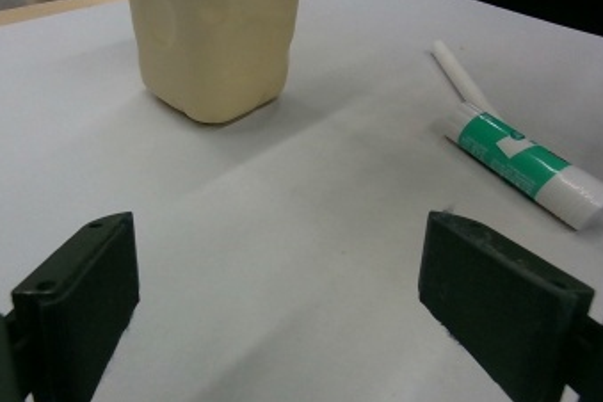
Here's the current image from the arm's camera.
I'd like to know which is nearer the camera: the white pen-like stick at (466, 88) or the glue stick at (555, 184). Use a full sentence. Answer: In the depth comparison of the white pen-like stick at (466, 88) and the glue stick at (555, 184), the closer one is the glue stick.
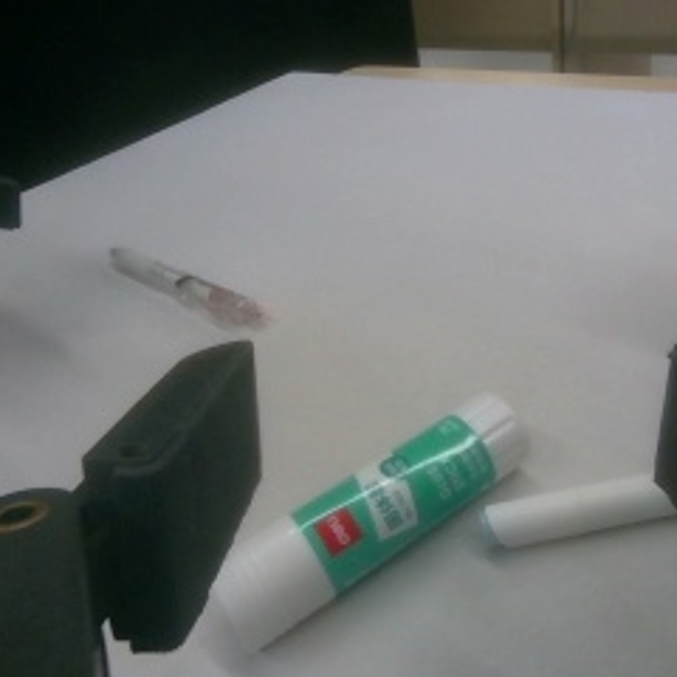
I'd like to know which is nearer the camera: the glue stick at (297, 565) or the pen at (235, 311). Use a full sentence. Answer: In the depth comparison of the glue stick at (297, 565) and the pen at (235, 311), the closer one is the glue stick.
